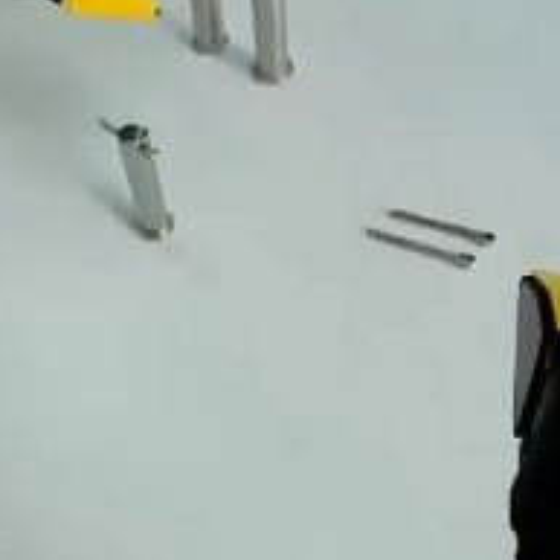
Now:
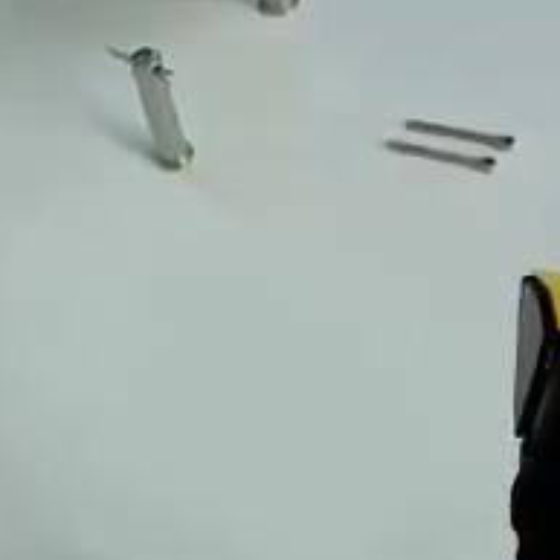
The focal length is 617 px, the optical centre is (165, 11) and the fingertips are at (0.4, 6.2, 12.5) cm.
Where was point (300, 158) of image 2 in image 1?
[281, 239]
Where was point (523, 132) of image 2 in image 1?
[505, 226]
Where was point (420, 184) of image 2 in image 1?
[400, 276]
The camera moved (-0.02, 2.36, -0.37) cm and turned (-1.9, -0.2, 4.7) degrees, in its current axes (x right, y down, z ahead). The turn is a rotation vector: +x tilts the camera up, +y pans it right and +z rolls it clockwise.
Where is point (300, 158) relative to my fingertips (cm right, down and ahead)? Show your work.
Same point in image 1: (281, 239)
Lens distortion: too large to triangulate
Depth by eye ≈ 27.4 cm
Right of the camera ≈ 6.2 cm
Down from the camera ≈ 6.8 cm
From the fingertips = (right, down, depth) - fingertips = (6.2, 6.8, 27.4) - (0.4, 6.2, 12.5) = (5.8, 0.6, 14.9) cm
Between the fingers? no
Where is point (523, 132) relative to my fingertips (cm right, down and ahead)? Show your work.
Same point in image 1: (505, 226)
Lens distortion: too large to triangulate
Depth by eye ≈ 24.9 cm
Right of the camera ≈ 16.7 cm
Down from the camera ≈ 5.6 cm
From the fingertips = (right, down, depth) - fingertips = (16.7, 5.6, 24.9) - (0.4, 6.2, 12.5) = (16.3, -0.6, 12.4) cm
Between the fingers? no
